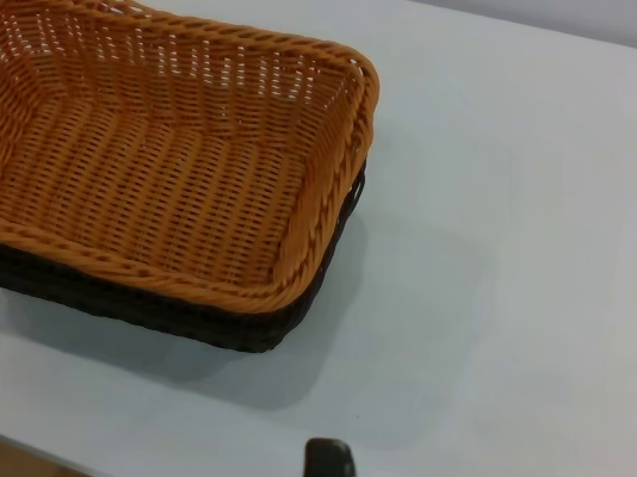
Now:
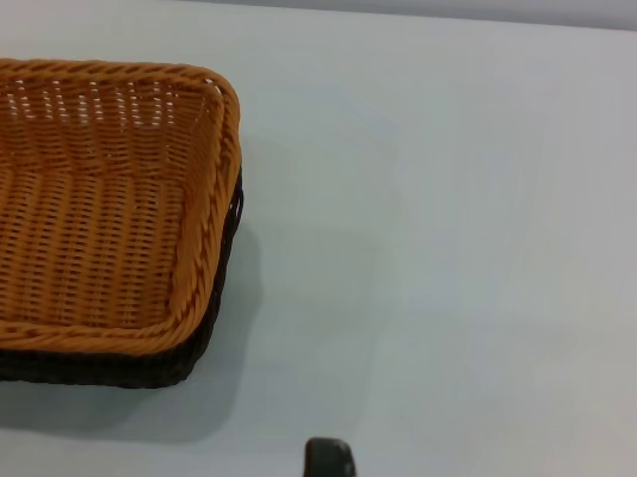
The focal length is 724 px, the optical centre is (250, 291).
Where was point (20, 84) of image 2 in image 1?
[173, 38]
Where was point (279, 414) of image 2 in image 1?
[360, 400]
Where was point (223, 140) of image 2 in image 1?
[357, 120]
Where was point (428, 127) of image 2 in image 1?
[566, 145]
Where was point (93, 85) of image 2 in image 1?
[241, 49]
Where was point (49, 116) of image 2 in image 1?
[193, 74]
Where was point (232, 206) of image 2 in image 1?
[351, 189]
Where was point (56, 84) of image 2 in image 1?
[206, 43]
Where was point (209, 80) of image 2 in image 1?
[353, 60]
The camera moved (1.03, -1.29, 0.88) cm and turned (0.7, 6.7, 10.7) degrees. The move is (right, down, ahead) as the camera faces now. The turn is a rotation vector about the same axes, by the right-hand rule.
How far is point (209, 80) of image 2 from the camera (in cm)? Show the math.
Same point in image 1: (353, 60)
Lens distortion: small
Without the rotation = (353, 60) rotated by (-0.7, -6.7, -10.7) degrees = (225, 64)
Disparity in x = 225 − 209 = 16 px
Pixels from centre = 225 − 250 = -25 px
Depth = (focal length × move right − pixels from centre × move ahead) ÷ disparity = (724 × 1.03 − (-25) × 0.88) ÷ 16 = (745.72 − (-22)) ÷ 16 = 767.72 ÷ 16 = 48.0 cm
